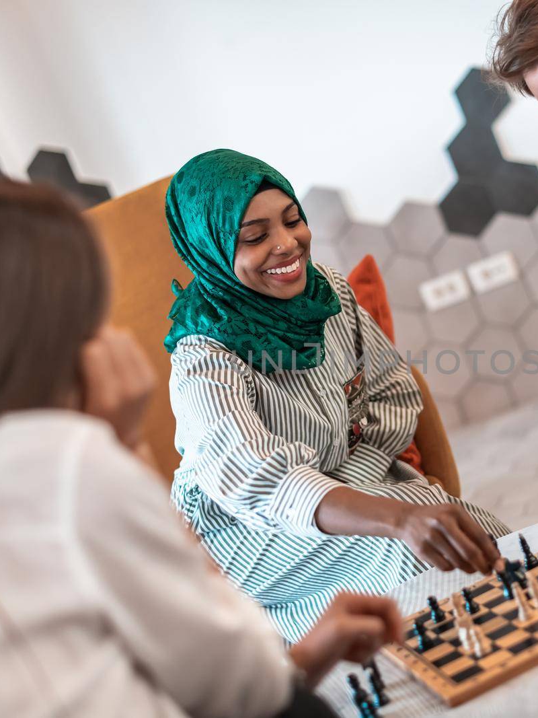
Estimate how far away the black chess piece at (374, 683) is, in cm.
119.5
